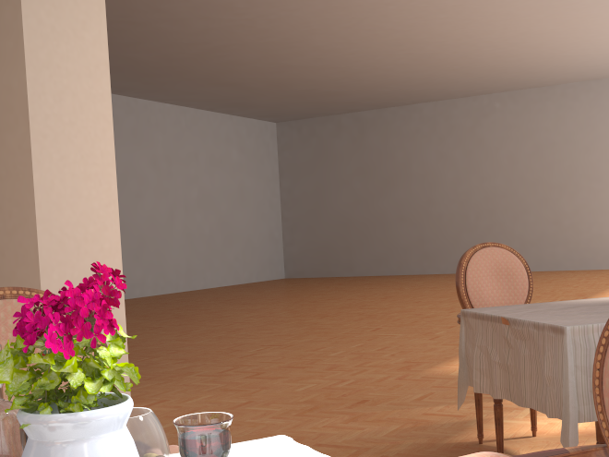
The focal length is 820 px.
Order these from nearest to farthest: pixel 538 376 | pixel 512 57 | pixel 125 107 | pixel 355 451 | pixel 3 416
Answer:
pixel 3 416 → pixel 538 376 → pixel 355 451 → pixel 512 57 → pixel 125 107

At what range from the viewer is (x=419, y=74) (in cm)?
1567

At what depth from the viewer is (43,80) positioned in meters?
4.80

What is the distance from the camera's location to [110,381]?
2.43 ft

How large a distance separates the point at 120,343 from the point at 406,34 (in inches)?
482

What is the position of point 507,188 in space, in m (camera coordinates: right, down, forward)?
(4.54, -0.88, 18.12)

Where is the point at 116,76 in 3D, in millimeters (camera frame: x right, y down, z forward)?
(-3264, -2644, 14579)

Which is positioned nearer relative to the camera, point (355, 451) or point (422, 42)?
point (355, 451)

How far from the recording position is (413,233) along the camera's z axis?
19295 millimetres

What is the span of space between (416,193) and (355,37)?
7.26 m

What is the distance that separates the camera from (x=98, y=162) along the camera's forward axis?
513cm

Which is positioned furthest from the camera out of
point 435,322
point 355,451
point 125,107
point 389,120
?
point 389,120

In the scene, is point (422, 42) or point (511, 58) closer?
point (422, 42)

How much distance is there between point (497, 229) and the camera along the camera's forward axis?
59.9 ft

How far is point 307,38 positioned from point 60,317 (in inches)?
477

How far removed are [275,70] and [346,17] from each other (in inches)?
138

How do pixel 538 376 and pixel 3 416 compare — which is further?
pixel 538 376

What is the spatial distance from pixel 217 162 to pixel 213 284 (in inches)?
111

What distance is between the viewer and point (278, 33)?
12.1 meters

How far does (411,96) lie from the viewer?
1815 cm

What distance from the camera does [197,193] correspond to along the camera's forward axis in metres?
18.3

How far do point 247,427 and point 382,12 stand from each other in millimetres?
8061

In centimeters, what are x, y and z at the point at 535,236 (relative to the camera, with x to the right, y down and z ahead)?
(509, 18, 1782)
